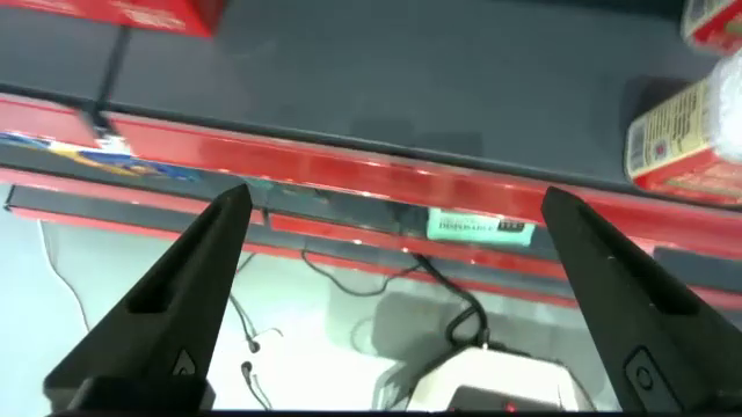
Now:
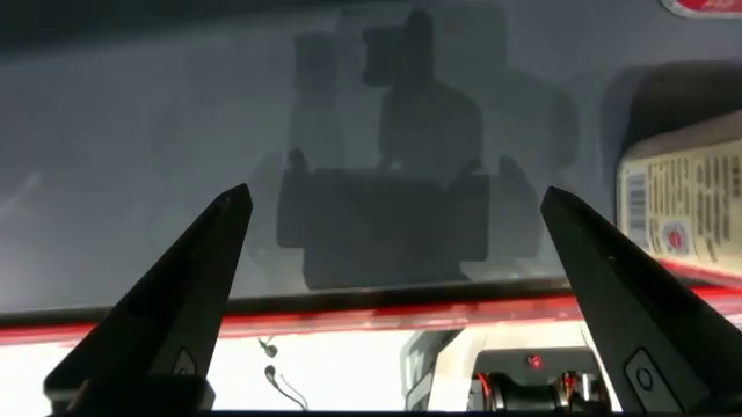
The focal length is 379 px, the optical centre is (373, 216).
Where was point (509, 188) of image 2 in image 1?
[576, 118]
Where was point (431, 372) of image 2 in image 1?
[408, 396]
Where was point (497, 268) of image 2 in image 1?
[561, 162]
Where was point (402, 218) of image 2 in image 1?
[507, 120]
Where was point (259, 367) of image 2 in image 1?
[236, 360]
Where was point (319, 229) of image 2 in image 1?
[453, 114]
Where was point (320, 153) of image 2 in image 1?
[463, 71]
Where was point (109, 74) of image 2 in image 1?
out of view
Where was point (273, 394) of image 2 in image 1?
[241, 392]
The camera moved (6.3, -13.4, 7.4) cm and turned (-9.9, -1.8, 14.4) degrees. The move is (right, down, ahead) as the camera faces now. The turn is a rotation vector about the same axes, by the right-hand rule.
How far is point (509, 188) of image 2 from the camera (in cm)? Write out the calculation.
Match in image 1: (576, 118)
Lens distortion: small
With the camera's turn undone = (576, 118) rotated by (9.9, 1.8, -14.4) degrees = (565, -13)
Shift in y = -13 - 188 = -201 px
Pixels from centre = -13 - 216 = -229 px
Depth = (focal length * move down - pixels from centre * move ahead) / shift = (379 * (-13.4) - (-229) * 7.4) / (-201) = (-5078.6 - (-1694.6)) / (-201) = -3384 / (-201) = 16.8 cm
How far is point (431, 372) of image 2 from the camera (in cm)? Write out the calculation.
Match in image 1: (408, 396)
Lens distortion: small
With the camera's turn undone = (408, 396) rotated by (9.9, 1.8, -14.4) degrees = (451, 308)
Shift in y = 308 - 372 = -64 px
Pixels from centre = 308 - 216 = 92 px
Depth = (focal length * move down - pixels from centre * move ahead) / shift = (379 * (-13.4) - 92 * 7.4) / (-64) = (-5078.6 - 680.8) / (-64) = -5759.4 / (-64) = 90.0 cm
